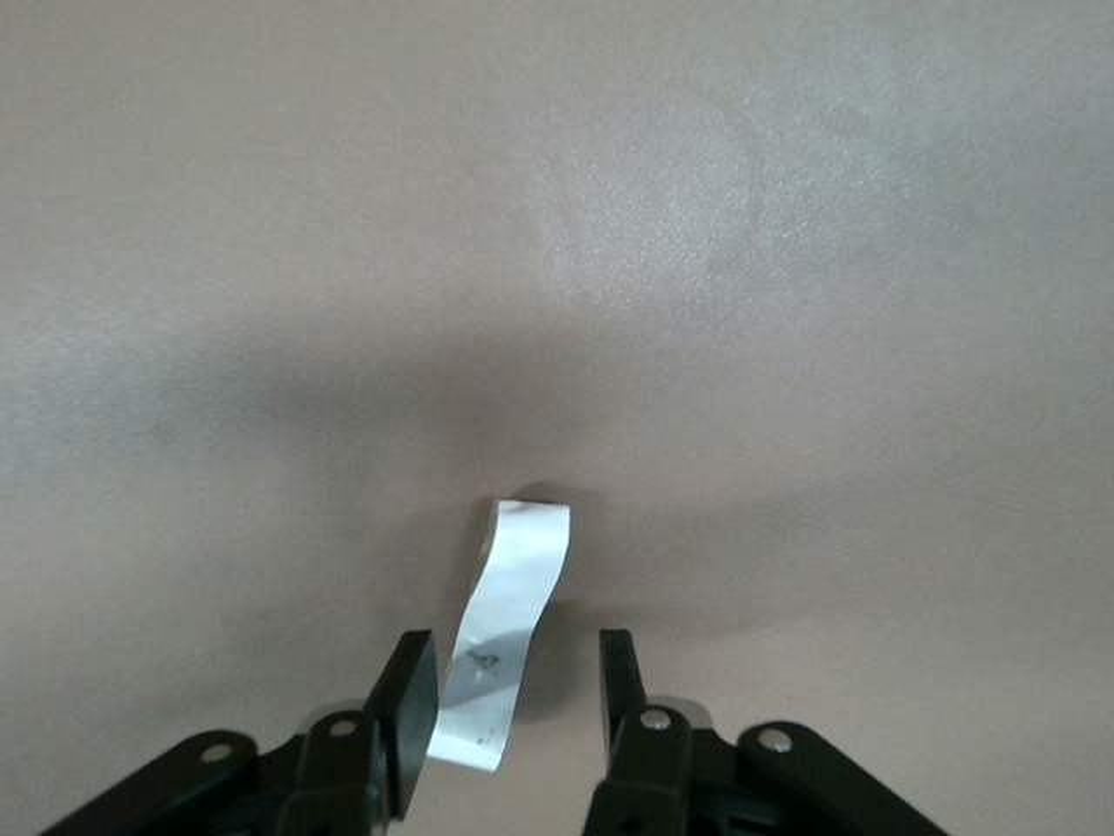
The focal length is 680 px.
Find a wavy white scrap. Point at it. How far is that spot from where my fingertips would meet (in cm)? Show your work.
Where the fingertips would meet: at (517, 666), depth ≈ 16.4 cm
Wavy white scrap: at (502, 633), depth ≈ 16.2 cm
Forward = object depth - fingertip depth = 16.2 - 16.4 = -0.2 cm
Right of the fingertips ≈ -0.3 cm
Down from the fingertips ≈ -0.9 cm
Distance = sqrt(forward^2 + right^2 + down^2) = sqrt((-0.2)^2 + (-0.3)^2 + (-0.9)^2) = 1.0 cm
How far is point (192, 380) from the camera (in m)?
0.17
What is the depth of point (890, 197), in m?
0.16
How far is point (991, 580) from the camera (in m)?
0.18
